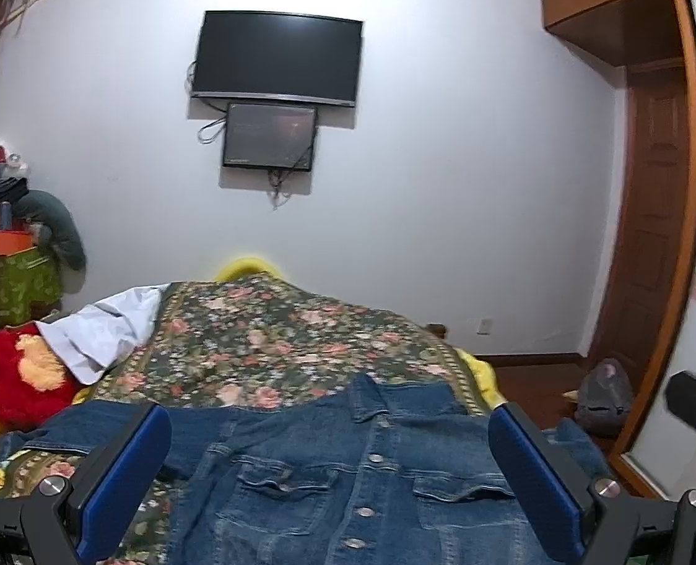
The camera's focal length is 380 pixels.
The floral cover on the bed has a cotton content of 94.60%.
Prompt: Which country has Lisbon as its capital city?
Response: Portugal has Lisbon as its capital city.

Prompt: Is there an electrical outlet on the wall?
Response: Yes, there is an electrical outlet on the wall.

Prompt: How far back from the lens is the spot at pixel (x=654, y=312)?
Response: 63.1 in

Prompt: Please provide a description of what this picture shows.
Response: The picture shows a bedroom in which a blue denim garment lies spread over a floral-covered bed between two gripper fingers, with two dark screens mounted on a pale wall and a brown door to the right.

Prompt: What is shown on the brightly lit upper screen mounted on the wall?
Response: The upper screen is not brightly lit; it is dark and displays no picture.

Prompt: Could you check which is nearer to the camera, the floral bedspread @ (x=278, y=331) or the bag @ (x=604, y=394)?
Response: The floral bedspread

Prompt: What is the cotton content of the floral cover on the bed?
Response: 94.60%

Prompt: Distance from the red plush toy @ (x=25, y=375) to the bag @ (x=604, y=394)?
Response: 82.6 in

